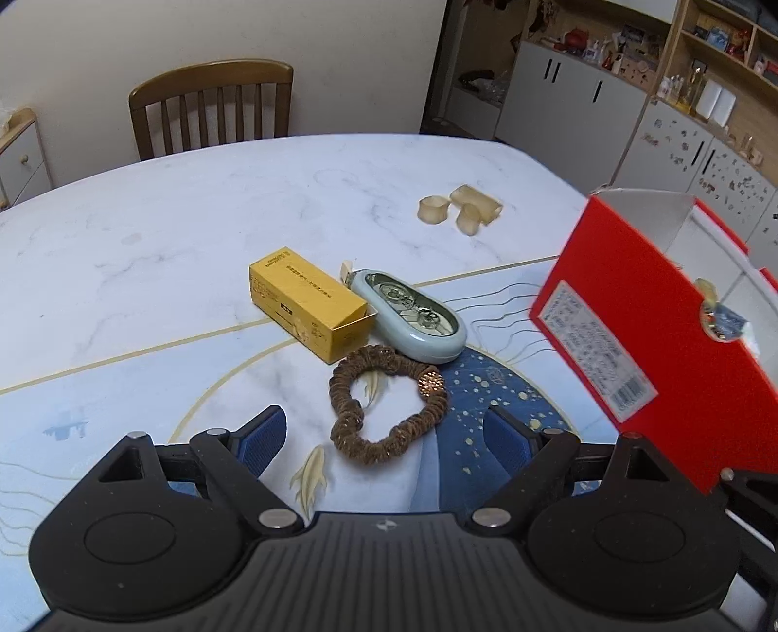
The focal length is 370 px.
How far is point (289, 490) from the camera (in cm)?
15.9
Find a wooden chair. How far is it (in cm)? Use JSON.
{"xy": [212, 75], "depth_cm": 71.8}
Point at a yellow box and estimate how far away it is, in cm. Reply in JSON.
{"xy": [304, 302], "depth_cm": 19.7}
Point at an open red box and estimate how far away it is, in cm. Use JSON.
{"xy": [646, 331], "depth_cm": 17.4}
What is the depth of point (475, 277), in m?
0.286
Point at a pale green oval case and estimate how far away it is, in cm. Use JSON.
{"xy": [411, 313], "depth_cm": 21.8}
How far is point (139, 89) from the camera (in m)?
0.609
